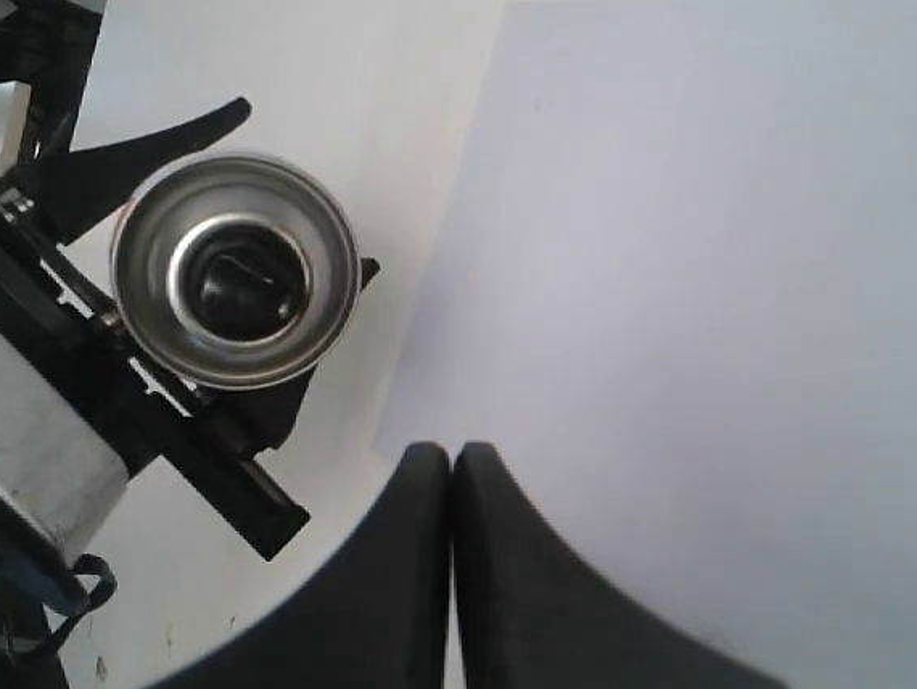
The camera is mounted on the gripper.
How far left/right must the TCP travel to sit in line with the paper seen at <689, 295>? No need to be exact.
right by 8 centimetres
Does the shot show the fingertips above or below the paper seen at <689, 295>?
below
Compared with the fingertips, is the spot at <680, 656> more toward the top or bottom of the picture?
bottom
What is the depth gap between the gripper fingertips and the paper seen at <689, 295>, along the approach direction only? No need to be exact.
13 centimetres
